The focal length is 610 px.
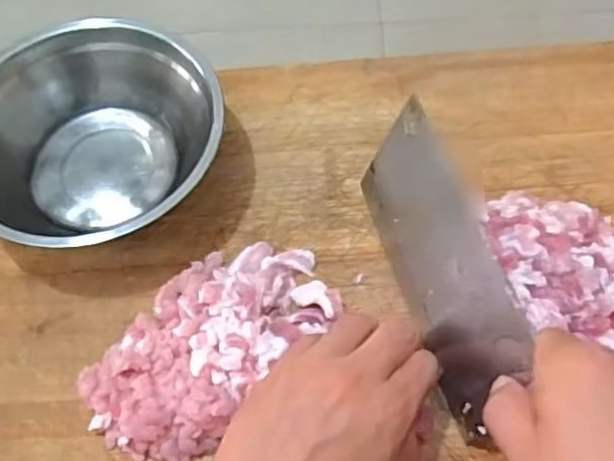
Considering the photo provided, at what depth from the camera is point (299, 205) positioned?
16.93 inches

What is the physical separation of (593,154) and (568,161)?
0.060ft

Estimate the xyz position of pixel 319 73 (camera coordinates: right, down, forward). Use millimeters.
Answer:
(9, -122, 487)

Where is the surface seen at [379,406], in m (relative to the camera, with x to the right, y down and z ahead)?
(0.034, 0.084, 0.290)

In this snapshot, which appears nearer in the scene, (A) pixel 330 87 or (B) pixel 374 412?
(B) pixel 374 412

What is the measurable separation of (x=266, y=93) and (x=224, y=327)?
207 millimetres

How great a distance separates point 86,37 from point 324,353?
0.28 meters

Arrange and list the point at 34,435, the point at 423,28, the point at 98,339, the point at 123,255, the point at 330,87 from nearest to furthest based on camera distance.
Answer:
the point at 34,435
the point at 98,339
the point at 123,255
the point at 330,87
the point at 423,28

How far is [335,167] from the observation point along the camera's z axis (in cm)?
45.3

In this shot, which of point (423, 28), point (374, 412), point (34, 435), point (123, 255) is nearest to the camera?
point (374, 412)

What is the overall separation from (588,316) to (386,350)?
0.14 metres

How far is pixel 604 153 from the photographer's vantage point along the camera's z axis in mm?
452

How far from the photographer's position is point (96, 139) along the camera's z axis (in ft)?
1.50

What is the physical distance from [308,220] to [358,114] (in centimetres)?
9.8

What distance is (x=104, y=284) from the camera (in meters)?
0.39

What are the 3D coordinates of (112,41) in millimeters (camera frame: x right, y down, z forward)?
(-136, -132, 429)

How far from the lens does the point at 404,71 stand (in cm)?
49.6

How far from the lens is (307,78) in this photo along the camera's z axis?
0.48 meters

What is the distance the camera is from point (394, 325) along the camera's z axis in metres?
0.33

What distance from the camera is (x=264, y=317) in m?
0.37

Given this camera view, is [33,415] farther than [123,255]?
No

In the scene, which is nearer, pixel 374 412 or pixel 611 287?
pixel 374 412

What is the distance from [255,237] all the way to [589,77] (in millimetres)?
285
